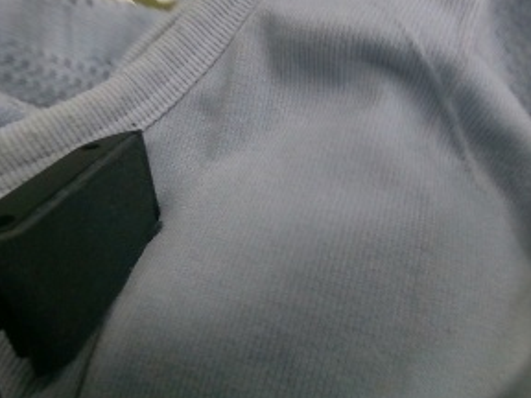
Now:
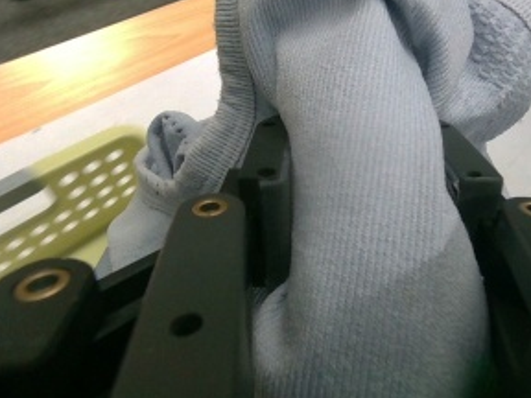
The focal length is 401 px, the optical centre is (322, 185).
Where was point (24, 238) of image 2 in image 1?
out of view
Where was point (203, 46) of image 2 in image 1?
out of view
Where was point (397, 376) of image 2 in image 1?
out of view
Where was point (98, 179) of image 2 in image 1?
out of view
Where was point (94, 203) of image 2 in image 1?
out of view
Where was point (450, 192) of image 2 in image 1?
moved
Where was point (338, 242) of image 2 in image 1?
out of view
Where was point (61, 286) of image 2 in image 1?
on the gripper
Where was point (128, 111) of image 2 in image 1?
out of view
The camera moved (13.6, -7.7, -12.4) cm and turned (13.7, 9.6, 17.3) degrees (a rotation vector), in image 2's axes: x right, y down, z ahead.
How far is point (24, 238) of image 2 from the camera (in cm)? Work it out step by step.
Match in image 1: out of view, so can't triangulate
Depth ≈ 26.3 cm
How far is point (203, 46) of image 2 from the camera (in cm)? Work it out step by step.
Match in image 1: out of view, so can't triangulate
Depth ≈ 45.8 cm
